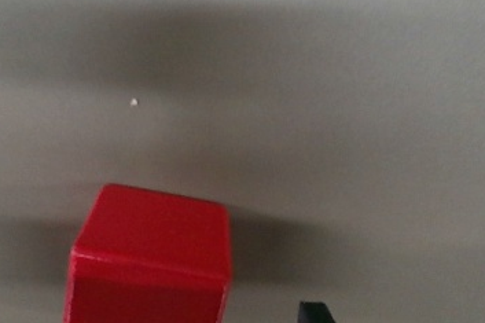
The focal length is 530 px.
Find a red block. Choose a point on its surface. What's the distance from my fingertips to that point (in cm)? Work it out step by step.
Where the fingertips would meet: pixel (142, 313), depth: about 16.4 cm
Red block: pixel (149, 267), depth: about 16.2 cm
Ahead = object depth - fingertip depth = 16.2 - 16.4 = -0.2 cm
Right of the fingertips: about 0.2 cm
Down from the fingertips: about -1.5 cm
Distance = sqrt(ahead^2 + right^2 + down^2) = sqrt((-0.2)^2 + 0.2^2 + (-1.5)^2) = 1.5 cm
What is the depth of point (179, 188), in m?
0.206
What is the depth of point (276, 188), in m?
0.204
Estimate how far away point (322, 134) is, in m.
0.197
